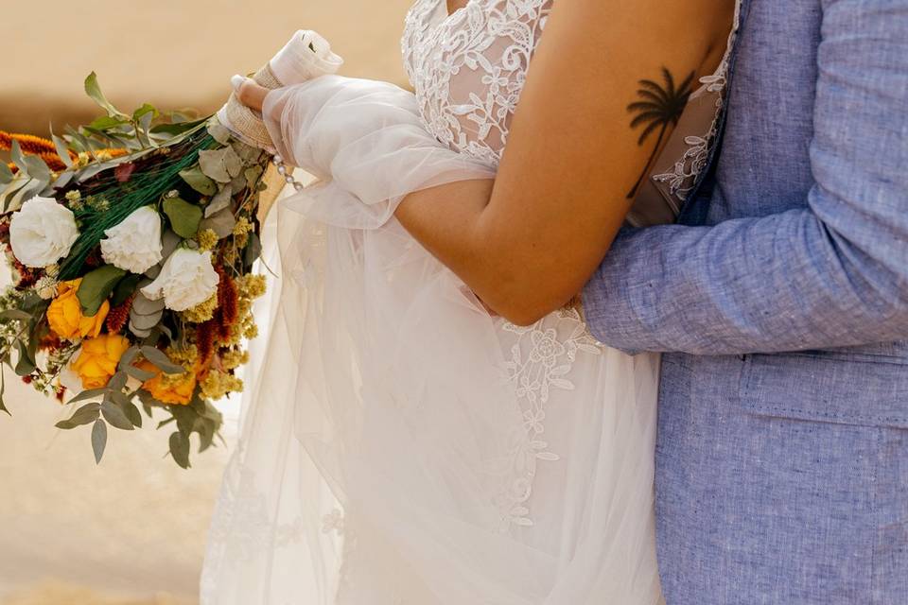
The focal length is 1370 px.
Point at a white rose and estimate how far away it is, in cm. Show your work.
Pixel: (184, 280)
Opposite edges: (150, 299), (211, 265)
Size in the image = sqrt((211 - 150)^2 + (299 - 265)^2) = 70 px
Physical size ≈ 6.2 cm
Distance = focal length * physical size / size in the image = 1370 * 6.2 / 70 = 121.3 cm
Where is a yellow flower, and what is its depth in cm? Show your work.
Pixel: (73, 314)
Opposite edges: (54, 299), (98, 334)
Size in the image = sqrt((98 - 54)^2 + (334 - 299)^2) = 56 px
Physical size ≈ 5.0 cm
Distance = focal length * physical size / size in the image = 1370 * 5.0 / 56 = 122.3 cm
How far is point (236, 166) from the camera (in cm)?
121.9
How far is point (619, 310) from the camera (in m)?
1.015
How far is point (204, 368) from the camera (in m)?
1.297
